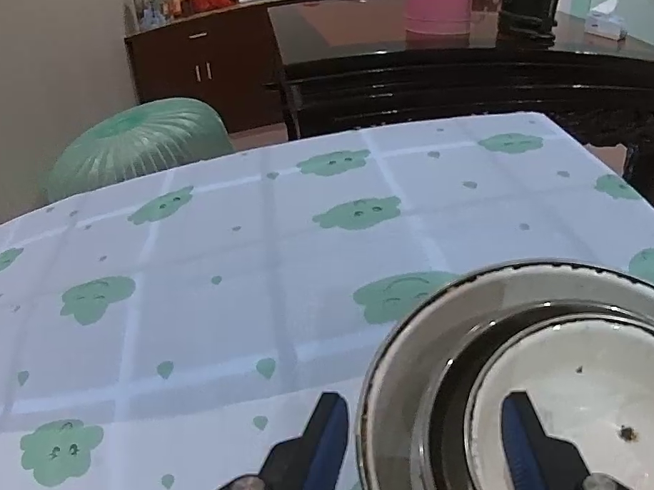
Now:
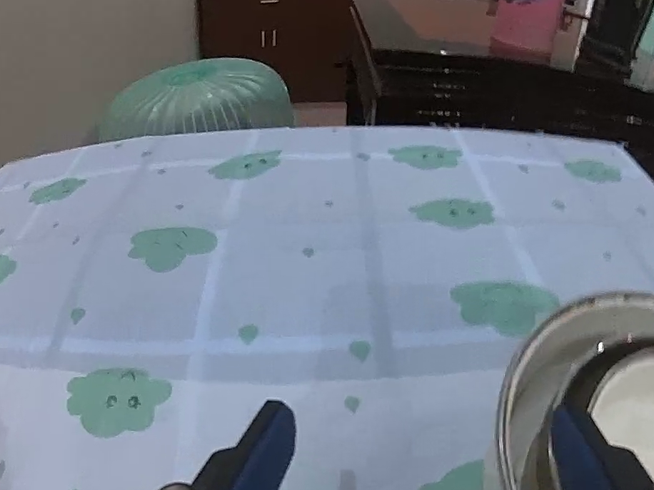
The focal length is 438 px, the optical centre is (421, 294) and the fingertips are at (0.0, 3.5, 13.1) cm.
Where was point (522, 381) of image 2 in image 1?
[391, 376]
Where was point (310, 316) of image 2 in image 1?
[219, 343]
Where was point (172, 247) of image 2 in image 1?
[95, 298]
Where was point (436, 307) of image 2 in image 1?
[339, 312]
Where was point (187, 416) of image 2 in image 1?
[117, 456]
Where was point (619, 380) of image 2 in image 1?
[511, 358]
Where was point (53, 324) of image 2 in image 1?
[3, 390]
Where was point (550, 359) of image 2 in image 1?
[427, 348]
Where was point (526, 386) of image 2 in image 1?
[400, 381]
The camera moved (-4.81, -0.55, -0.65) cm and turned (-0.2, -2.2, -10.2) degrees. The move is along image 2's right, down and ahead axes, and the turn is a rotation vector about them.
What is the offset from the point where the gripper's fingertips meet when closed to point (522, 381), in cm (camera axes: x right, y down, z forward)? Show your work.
Match in image 1: (391, 376)
Lens distortion: small
With the camera's turn undone = (391, 376) rotated by (0.2, 2.2, 10.2) degrees = (394, 369)
Shift in x = 394 − 522 = -128 px
Pixels from centre = 394 − 421 = -27 px
Depth = (focal length × move right − pixels from centre × move ahead) ÷ shift = (438 × (-4.81) − (-27) × (-0.65)) ÷ (-128) = (-2106.78 − 17.55) ÷ (-128) = -2124.33 ÷ (-128) = 16.6 cm
Right of the camera = (x − centre x) × depth ÷ focal length = (522 − 421) × 16.6 ÷ 438 = 3.8 cm
Down from the camera = (y − centre y) × depth ÷ focal length = (381 − 294) × 16.6 ÷ 438 = 3.3 cm
Offset = (right, down, depth) − fingertips = (3.8, 3.3, 16.6) − (0.0, 3.5, 13.1) = (3.8, -0.2, 3.5) cm
Between the fingers? no
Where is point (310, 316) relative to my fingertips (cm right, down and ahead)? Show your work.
Match in image 1: (219, 343)
Lens distortion: too large to triangulate
Estimated depth ≈ 24.5 cm
Right of the camera ≈ -6.4 cm
Down from the camera ≈ 1.3 cm
Offset = (right, down, depth) − fingertips = (-6.4, 1.3, 24.5) − (0.0, 3.5, 13.1) = (-6.4, -2.2, 11.4) cm
Between the fingers? no
